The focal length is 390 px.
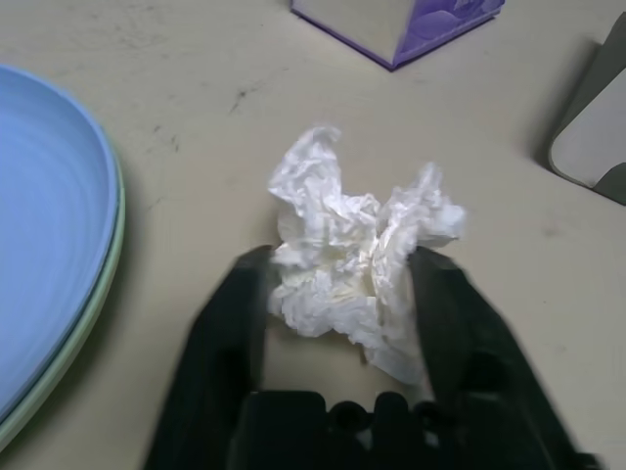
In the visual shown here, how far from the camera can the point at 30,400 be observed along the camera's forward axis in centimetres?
9.7

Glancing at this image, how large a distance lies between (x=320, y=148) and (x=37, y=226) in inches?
4.18

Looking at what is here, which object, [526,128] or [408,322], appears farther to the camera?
[526,128]

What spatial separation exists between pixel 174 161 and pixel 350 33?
138mm

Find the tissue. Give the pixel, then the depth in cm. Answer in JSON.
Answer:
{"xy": [357, 258], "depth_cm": 11.3}

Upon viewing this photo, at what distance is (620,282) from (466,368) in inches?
4.63

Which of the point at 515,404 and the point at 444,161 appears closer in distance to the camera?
the point at 515,404

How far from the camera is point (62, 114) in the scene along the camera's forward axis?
152 millimetres

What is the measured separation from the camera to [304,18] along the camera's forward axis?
26.1cm

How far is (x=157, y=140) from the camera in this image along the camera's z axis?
7.30 inches

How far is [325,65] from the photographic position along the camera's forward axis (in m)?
0.230

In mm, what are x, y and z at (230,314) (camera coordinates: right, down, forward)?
(-18, 17, 82)

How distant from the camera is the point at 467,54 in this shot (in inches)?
9.66

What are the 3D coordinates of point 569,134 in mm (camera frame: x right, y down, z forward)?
(118, -46, 175)

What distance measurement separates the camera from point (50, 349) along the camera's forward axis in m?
0.099

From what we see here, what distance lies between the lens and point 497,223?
0.165m

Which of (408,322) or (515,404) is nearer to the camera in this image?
(515,404)

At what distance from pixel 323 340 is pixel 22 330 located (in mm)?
94
